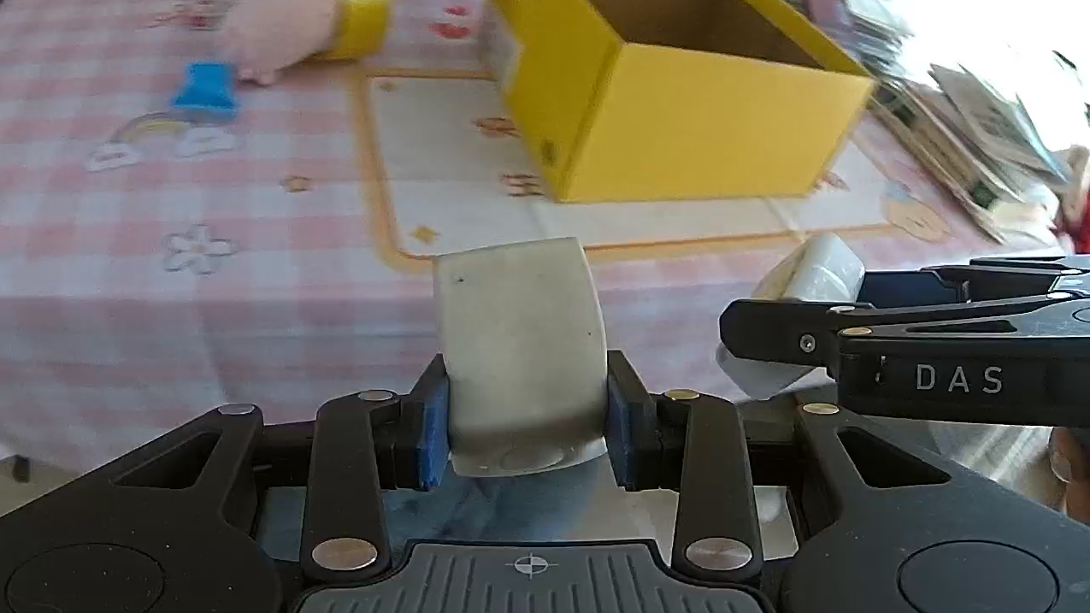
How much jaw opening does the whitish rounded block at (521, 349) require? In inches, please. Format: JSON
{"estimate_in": 1.4}
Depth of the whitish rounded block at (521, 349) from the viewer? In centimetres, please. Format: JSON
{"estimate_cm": 13.9}
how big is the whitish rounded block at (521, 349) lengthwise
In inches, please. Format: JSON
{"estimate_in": 2.2}
